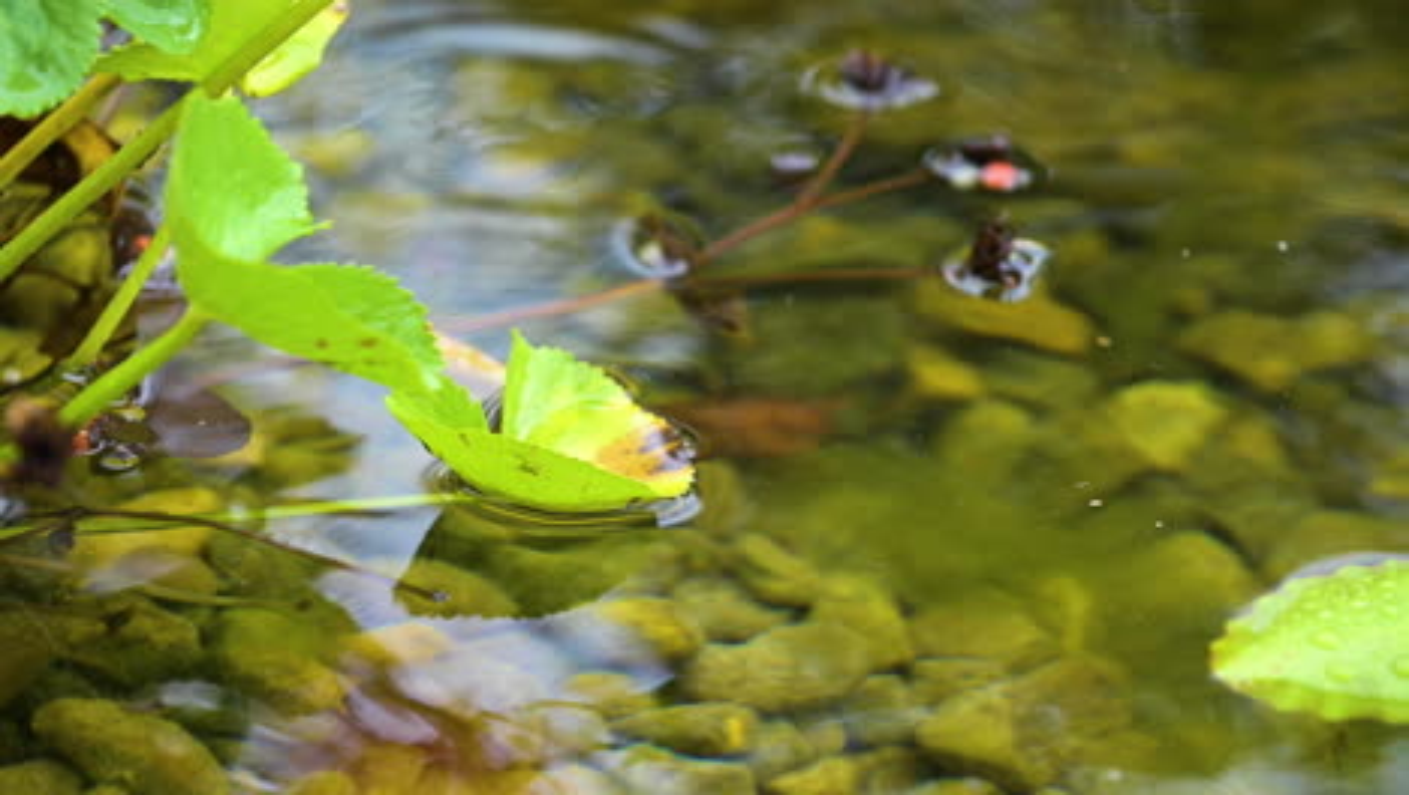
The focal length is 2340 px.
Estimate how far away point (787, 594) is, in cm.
58.2
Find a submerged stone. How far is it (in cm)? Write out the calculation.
Pixel: (1278, 344)
Edge pixels: (1181, 344), (1371, 344)
Size in pixels = 1371 - 1181 = 190 px
Actual size ≈ 5.4 cm
Depth = focal length × actual size / size in pixels = 2340 × 5.4 / 190 = 66.5 cm
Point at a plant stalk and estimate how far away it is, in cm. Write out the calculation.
Pixel: (130, 371)
Edge pixels: (64, 423), (203, 314)
Size in pixels = √((203 - 64)² + (423 - 314)²) = 177 px
Actual size ≈ 3.7 cm
Depth = focal length × actual size / size in pixels = 2340 × 3.7 / 177 = 48.9 cm
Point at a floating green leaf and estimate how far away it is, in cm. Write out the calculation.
Pixel: (552, 438)
Edge pixels: (389, 405), (690, 468)
Size in pixels = √((690 - 389)² + (468 - 405)²) = 308 px
Actual size ≈ 7.6 cm
Depth = focal length × actual size / size in pixels = 2340 × 7.6 / 308 = 57.7 cm
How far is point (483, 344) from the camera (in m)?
0.659
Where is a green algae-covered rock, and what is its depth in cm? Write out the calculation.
Pixel: (781, 667)
Edge pixels: (684, 682), (871, 654)
Size in pixels = √((871 - 684)² + (682 - 654)²) = 189 px
Actual size ≈ 4.5 cm
Depth = focal length × actual size / size in pixels = 2340 × 4.5 / 189 = 55.7 cm
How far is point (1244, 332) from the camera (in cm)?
66.9
